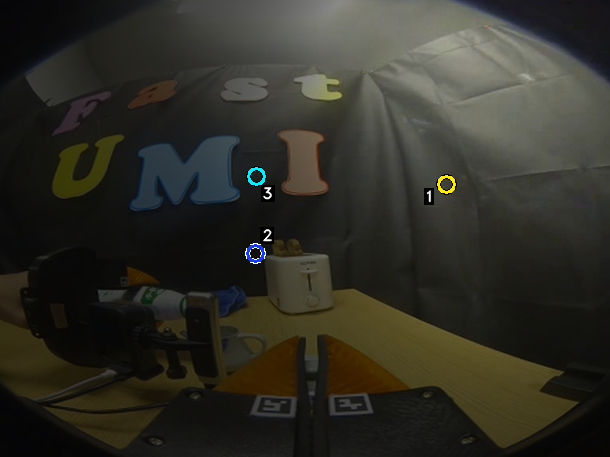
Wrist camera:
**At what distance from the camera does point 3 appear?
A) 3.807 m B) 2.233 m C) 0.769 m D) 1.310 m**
C)

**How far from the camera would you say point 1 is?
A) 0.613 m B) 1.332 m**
A)

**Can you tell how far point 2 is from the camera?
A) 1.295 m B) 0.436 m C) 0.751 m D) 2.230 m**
C)

